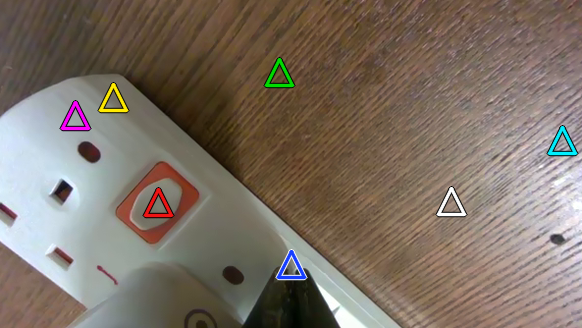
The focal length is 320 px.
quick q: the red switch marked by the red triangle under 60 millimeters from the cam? No
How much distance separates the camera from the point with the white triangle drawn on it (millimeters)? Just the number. 107
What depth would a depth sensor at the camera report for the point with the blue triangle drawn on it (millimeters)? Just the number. 103
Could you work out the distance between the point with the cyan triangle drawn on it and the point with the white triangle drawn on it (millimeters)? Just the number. 36
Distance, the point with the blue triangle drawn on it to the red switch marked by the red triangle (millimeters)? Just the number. 45
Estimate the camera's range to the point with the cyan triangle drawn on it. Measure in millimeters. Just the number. 96
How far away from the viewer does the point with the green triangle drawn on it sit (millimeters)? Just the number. 103
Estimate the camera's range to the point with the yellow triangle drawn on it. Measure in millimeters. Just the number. 94
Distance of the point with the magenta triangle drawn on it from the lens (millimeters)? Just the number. 91
